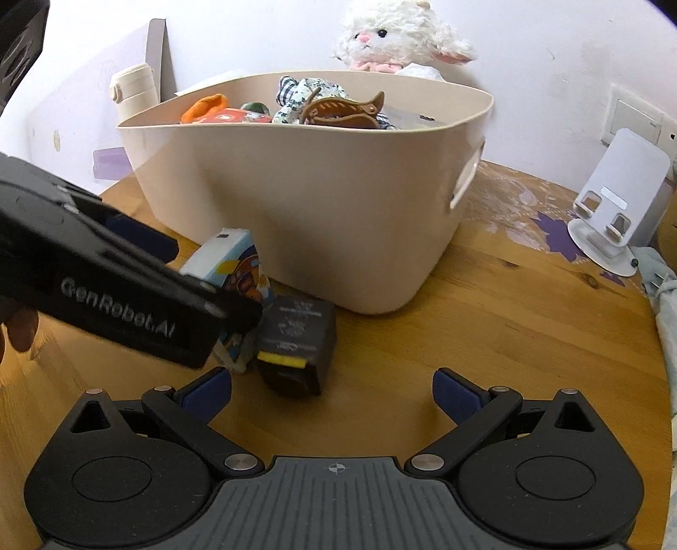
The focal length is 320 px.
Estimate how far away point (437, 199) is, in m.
0.143
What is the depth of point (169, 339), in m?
0.086
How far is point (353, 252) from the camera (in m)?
0.154
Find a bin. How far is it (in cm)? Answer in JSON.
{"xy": [317, 204], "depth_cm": 13.9}
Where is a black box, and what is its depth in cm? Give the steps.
Pixel: (296, 334)
Edges: (283, 394), (307, 294)
Span in the image = sqrt((307 - 283)^2 + (394 - 294)^2) = 103 px
Real span: about 5.3 cm
Distance from the camera = focal length * real span / span in the image = 320 * 5.3 / 103 = 16.5 cm
